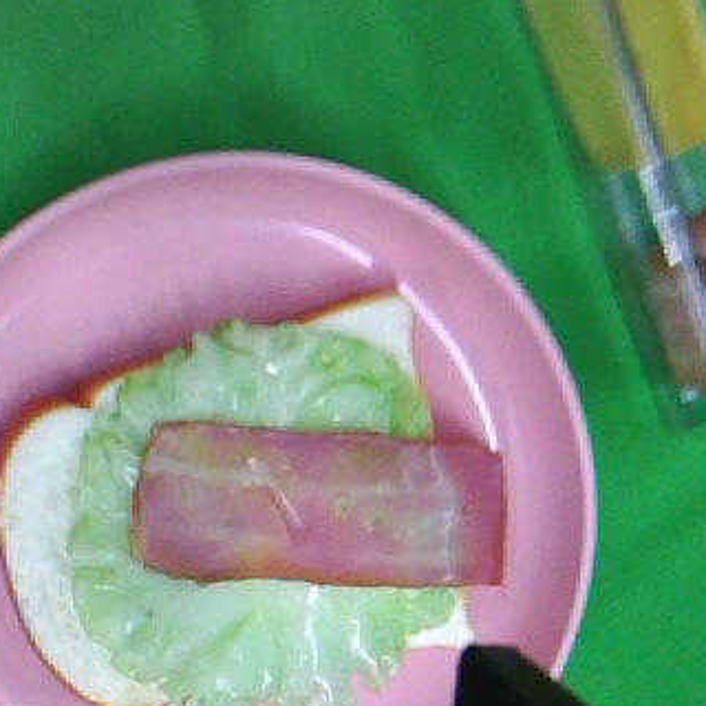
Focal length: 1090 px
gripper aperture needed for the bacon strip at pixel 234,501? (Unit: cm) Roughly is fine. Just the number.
4
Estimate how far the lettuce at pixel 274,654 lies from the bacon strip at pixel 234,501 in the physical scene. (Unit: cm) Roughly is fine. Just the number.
5
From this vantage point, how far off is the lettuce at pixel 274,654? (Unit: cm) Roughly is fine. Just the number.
32
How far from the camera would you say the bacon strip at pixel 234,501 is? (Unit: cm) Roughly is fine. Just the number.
31
